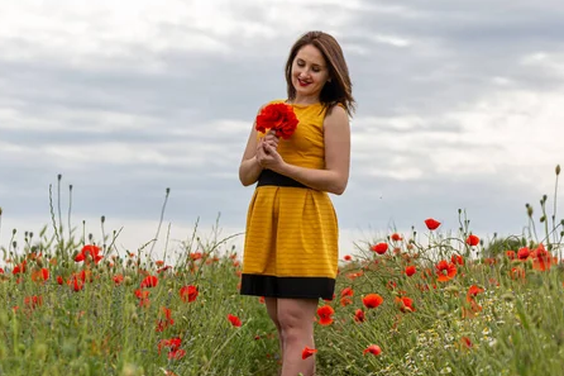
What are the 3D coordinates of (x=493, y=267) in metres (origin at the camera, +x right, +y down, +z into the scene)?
(1.39, 0.52, 5.36)

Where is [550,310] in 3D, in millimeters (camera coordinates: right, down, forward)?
(1241, 566, 3772)

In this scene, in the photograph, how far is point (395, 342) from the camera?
5.74 m

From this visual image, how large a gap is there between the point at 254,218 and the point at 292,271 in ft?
1.38

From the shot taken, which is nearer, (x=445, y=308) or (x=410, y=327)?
(x=445, y=308)

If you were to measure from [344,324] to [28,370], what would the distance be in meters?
3.88

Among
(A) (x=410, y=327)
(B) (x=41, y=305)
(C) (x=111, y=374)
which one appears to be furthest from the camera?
(A) (x=410, y=327)

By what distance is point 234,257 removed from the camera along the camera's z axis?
10.8 metres

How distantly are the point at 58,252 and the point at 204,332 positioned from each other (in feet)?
3.95

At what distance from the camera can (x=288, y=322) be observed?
498cm

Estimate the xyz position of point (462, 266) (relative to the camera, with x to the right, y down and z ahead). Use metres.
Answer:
(1.38, 0.60, 6.29)

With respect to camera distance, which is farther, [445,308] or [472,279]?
[472,279]

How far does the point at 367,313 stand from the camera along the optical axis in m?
6.76

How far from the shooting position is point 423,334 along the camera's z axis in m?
5.00

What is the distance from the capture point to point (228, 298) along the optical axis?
7.25m

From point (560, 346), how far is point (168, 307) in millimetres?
3228

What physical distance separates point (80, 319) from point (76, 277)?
663mm

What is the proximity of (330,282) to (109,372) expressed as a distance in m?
1.57

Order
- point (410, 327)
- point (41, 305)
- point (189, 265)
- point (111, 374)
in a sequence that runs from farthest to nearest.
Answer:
point (189, 265)
point (410, 327)
point (41, 305)
point (111, 374)

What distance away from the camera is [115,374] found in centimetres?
393

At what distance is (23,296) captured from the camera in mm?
4938

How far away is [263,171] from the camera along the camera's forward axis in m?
5.16

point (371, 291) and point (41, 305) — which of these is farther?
point (371, 291)
